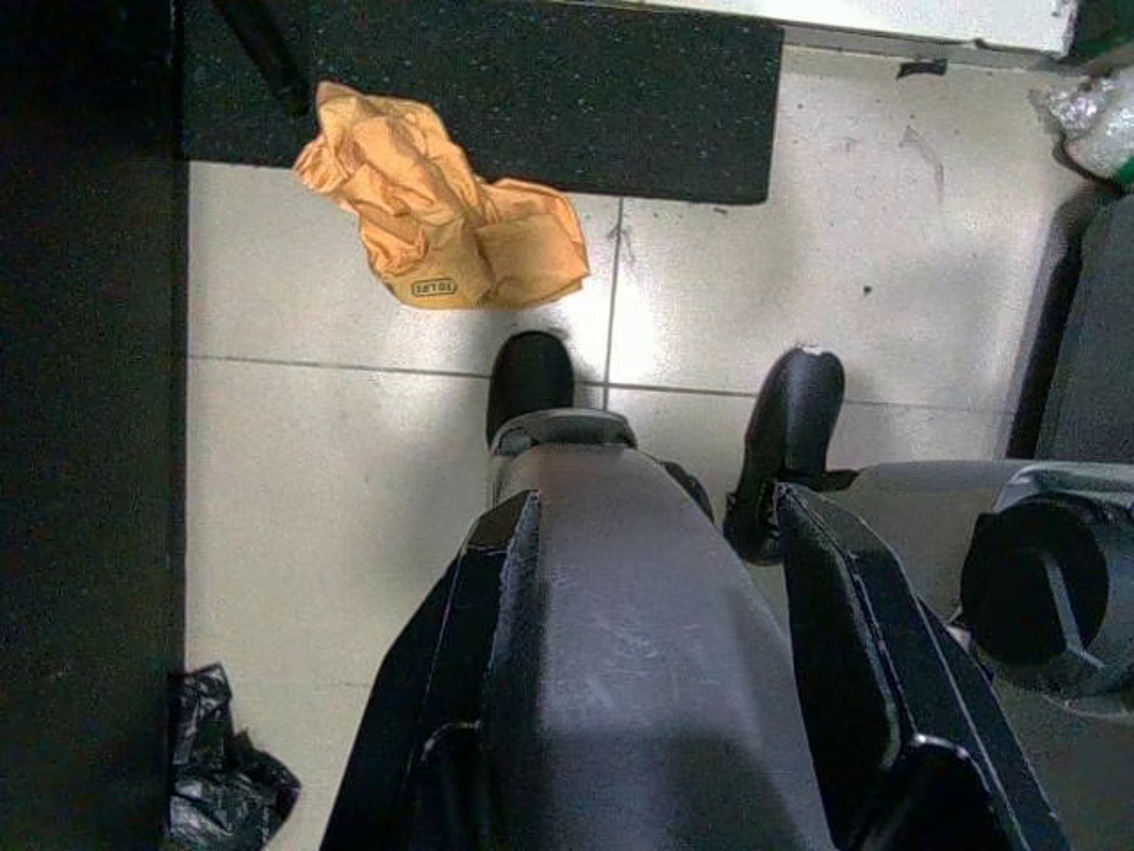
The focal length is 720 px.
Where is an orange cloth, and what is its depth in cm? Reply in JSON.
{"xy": [443, 222], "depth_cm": 49.6}
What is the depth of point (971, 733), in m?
0.066
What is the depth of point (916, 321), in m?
0.619
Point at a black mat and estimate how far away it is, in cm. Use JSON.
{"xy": [514, 87], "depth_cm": 53.8}
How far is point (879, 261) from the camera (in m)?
0.609
